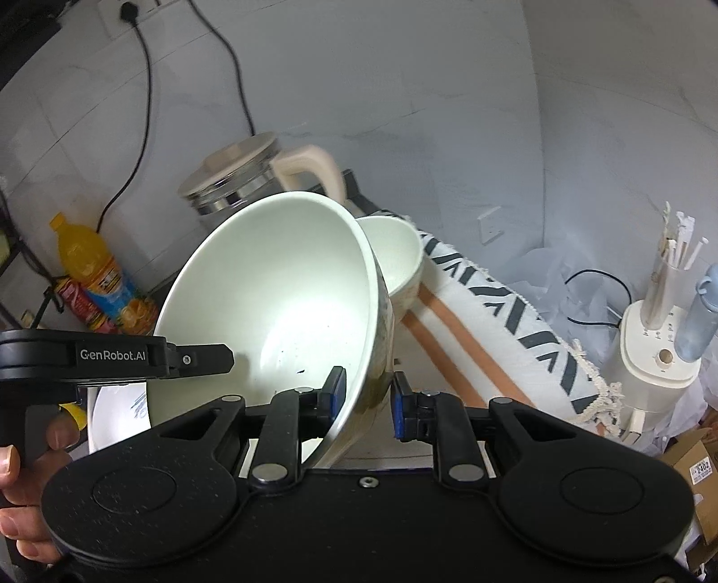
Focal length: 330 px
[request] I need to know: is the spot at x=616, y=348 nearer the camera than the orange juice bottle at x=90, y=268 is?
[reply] No.
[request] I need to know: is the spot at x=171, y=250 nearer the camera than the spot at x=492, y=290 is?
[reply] No.
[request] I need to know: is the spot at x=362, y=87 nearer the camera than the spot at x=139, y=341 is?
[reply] No.
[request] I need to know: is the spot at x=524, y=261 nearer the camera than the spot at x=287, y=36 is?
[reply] No.
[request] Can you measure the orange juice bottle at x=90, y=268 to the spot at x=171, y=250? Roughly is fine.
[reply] About 6 inches.
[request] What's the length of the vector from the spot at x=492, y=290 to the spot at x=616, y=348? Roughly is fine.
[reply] About 16 inches.
